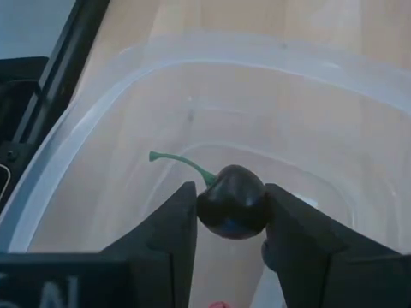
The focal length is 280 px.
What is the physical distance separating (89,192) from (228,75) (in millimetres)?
109

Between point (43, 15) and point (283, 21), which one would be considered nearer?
point (283, 21)

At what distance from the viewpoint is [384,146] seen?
135 millimetres

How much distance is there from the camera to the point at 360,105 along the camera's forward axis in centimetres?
14.5

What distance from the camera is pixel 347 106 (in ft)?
0.48

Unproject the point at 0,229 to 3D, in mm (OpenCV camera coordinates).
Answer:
(-117, 43, 158)

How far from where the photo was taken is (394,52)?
0.514ft

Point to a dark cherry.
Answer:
(231, 202)

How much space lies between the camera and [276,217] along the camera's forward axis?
9.2 cm

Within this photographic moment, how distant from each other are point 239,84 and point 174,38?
2.47 inches

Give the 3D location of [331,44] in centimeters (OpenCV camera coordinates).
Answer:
(7.6, -6.6, 16.7)

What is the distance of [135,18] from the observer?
21.1 cm

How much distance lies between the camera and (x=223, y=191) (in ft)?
0.30

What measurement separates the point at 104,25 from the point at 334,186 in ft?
0.66

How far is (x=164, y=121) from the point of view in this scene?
168mm

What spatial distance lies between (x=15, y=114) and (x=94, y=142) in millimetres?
60

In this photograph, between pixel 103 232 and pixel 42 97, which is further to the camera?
pixel 42 97

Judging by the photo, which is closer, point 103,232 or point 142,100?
point 103,232
